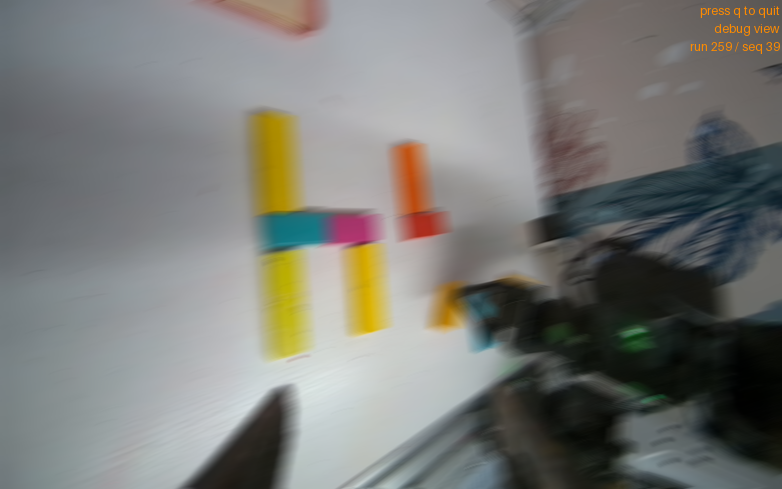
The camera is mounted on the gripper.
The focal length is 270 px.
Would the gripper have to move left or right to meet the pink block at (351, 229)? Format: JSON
{"result": "left"}

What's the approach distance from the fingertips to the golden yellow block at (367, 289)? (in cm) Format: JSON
{"result_cm": 18.1}

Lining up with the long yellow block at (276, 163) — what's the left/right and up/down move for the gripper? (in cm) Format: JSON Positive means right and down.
{"right_cm": -10.6, "down_cm": -3.3}

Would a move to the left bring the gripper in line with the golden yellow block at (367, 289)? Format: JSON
{"result": true}

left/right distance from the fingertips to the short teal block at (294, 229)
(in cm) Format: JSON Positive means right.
{"right_cm": -9.0}

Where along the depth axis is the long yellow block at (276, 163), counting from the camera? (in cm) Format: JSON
{"result_cm": 25.5}

